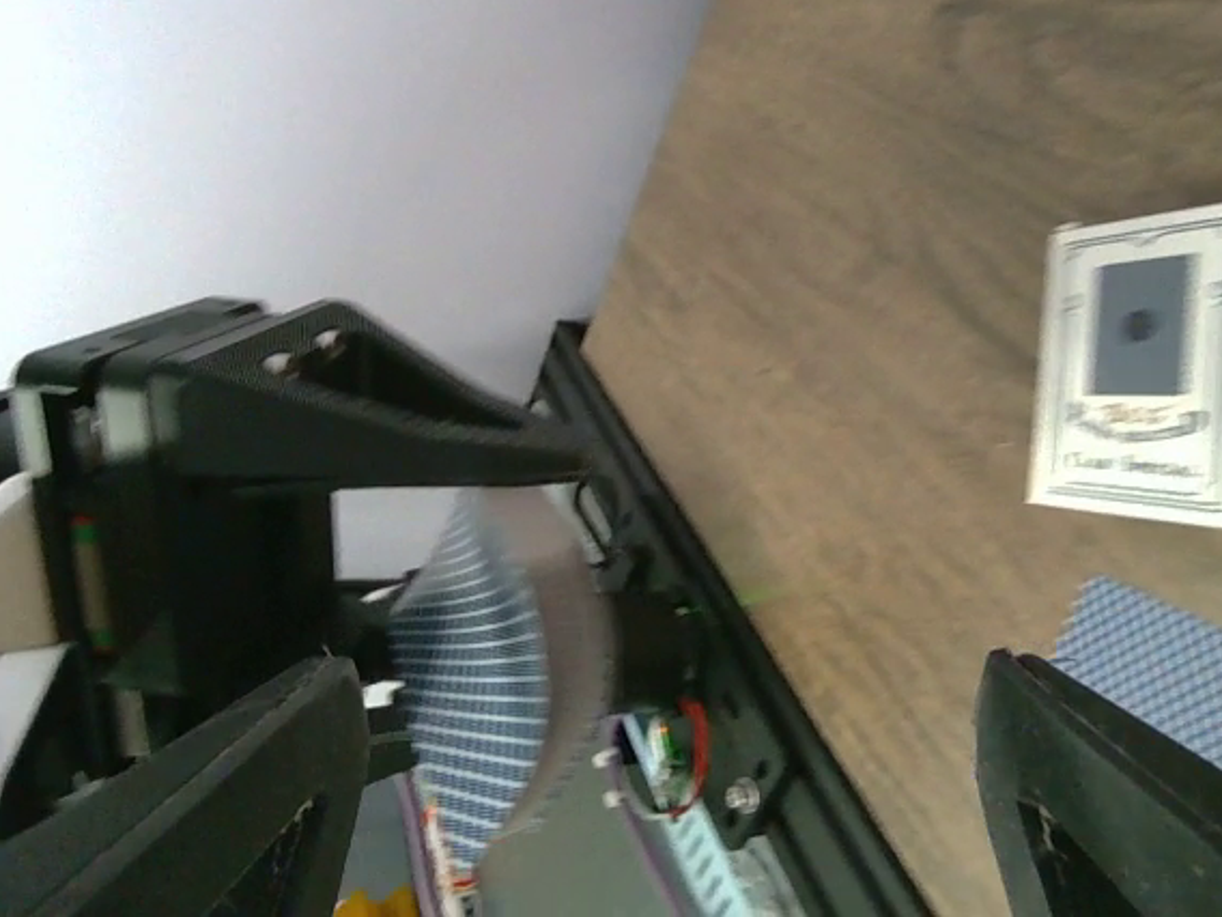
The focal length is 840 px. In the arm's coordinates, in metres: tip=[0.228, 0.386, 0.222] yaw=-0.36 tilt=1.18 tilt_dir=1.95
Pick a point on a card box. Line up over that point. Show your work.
Card box: at (1167, 358)
Where the gripper would land: right of the image
Error right in the image ~ -0.030 m
Error up in the image ~ 0.088 m
Image right, in the arm's axes = (cos(yaw), sin(yaw)) = (cos(-0.36), sin(-0.36)) = (0.936, -0.352)
Image up, in the arm's axes = (-sin(yaw), cos(yaw)) = (0.352, 0.936)
Move = error right * image right + error up * image up = -0.030 * (0.936, -0.352) + 0.088 * (0.352, 0.936) = (0.003, 0.093) m
Target = tip + move = (0.228, 0.386) + (0.003, 0.093) = (0.231, 0.479) m
Length of the move = sqrt(0.003**2 + 0.093**2) = 0.093 m
Lined up already (within 0.02 m)? 0.093 >= 0.02, so no
